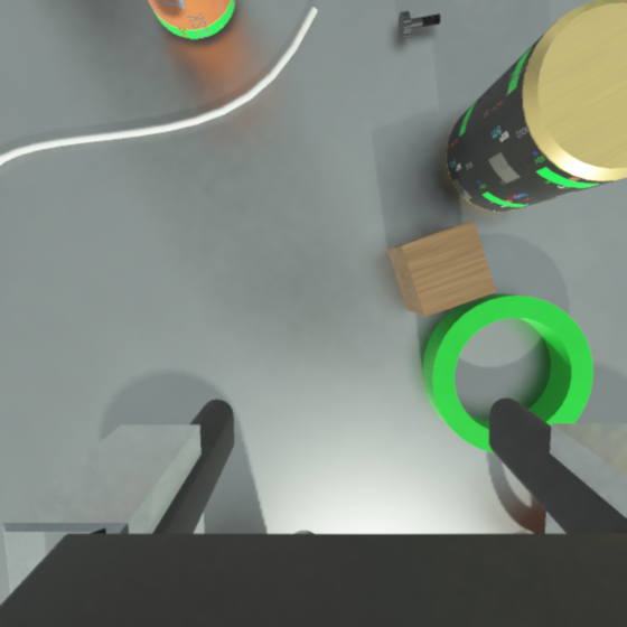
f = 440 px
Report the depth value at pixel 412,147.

roughly 29cm

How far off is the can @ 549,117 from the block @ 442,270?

roughly 9cm

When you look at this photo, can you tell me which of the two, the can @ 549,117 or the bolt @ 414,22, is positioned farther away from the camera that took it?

the bolt

